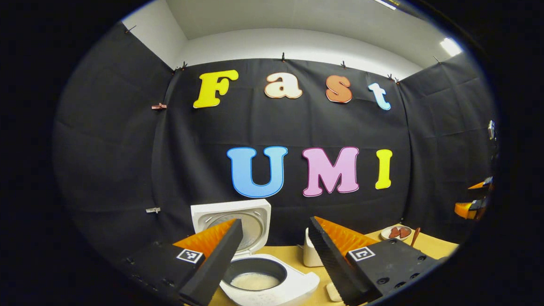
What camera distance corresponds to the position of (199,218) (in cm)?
31.9

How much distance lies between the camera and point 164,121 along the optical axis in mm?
790

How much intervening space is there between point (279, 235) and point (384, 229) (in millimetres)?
659

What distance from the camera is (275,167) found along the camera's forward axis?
799mm

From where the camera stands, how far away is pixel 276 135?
822 mm

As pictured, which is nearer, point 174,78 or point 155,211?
point 155,211

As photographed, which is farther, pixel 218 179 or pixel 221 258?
pixel 218 179

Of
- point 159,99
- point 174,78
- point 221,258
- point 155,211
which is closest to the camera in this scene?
point 221,258

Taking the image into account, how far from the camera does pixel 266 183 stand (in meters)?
0.79

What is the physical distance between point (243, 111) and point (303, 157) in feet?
1.50

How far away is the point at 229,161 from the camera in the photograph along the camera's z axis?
798 millimetres

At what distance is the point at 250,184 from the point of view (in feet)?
2.58

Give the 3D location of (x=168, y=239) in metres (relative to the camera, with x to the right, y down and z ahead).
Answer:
(-0.677, 0.653, 0.641)

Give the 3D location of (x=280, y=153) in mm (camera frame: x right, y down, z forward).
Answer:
(48, 2, 810)

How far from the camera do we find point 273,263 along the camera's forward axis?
0.36m

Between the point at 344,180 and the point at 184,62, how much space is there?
5.101 ft

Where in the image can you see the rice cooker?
[270,284]

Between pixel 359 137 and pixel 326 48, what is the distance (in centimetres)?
90.9
